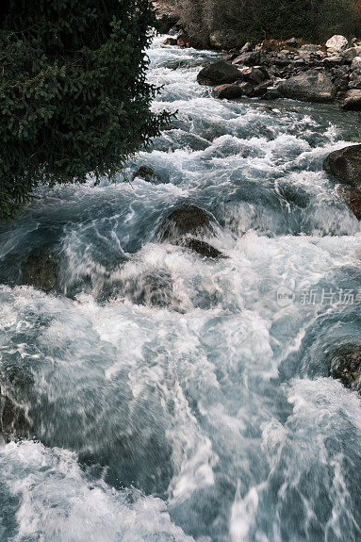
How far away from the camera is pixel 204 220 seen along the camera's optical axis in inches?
260

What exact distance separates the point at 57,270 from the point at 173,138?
5252 millimetres

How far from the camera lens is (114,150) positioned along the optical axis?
213 inches

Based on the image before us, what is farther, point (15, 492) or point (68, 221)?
point (68, 221)

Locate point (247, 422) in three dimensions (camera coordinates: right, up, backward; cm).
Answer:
(63, -144, -391)

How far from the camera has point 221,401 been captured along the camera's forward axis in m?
4.12

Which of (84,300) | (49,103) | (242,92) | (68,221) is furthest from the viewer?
(242,92)

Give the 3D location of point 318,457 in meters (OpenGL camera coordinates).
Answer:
(1.16, -1.57, -3.47)

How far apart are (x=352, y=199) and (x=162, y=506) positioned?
19.3 ft

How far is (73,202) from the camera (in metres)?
7.42

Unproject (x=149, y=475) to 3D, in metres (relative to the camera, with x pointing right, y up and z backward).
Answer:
(-0.26, -1.74, -3.48)

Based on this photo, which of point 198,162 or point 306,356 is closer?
point 306,356

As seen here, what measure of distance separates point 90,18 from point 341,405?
16.5ft

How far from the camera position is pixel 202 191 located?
304 inches

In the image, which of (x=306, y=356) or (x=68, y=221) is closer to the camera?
(x=306, y=356)

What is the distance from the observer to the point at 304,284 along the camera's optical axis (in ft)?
18.7

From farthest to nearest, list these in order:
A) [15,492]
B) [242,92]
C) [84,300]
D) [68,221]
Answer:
[242,92] → [68,221] → [84,300] → [15,492]

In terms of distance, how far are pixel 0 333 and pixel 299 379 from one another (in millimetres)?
3325

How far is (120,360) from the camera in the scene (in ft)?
14.7

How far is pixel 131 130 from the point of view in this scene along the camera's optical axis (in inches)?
216

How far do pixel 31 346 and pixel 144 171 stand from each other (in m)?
4.76

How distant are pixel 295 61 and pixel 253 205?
35.7ft

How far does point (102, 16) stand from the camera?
203 inches
